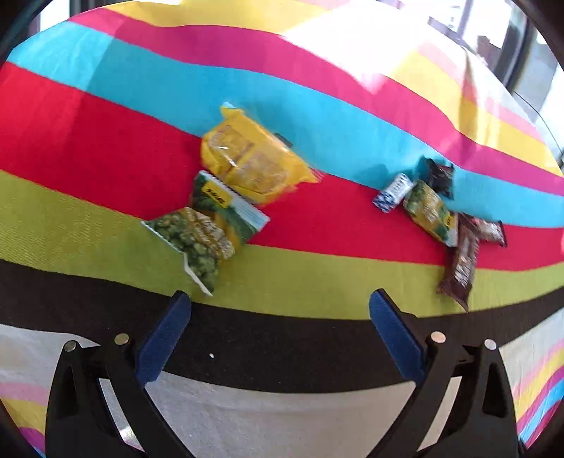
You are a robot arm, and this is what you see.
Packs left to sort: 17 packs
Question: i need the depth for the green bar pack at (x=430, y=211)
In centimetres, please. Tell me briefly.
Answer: Roughly 15.8 cm from the viewpoint.

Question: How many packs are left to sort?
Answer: There are 17 packs left to sort.

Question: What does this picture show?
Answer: A gripper with two fingers is held over several small wrapped packs scattered in two groups on a striped surface.

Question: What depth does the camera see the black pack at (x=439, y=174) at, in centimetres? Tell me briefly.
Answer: 17.2 cm, roughly.

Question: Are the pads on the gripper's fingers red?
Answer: No, they are blue.

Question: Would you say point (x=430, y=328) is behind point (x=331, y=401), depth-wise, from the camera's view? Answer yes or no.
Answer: yes

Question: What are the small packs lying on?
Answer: A colorful striped cloth

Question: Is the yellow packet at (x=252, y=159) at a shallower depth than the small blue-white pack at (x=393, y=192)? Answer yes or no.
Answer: yes

